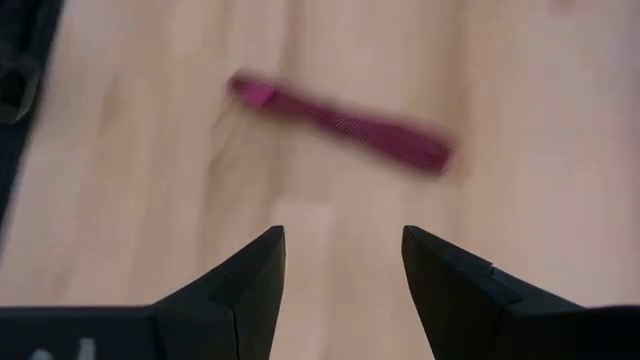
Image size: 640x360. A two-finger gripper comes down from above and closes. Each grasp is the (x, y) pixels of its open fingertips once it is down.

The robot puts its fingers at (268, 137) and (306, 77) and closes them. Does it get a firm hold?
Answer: Yes

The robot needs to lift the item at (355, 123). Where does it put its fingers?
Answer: [[289, 138], [315, 83]]

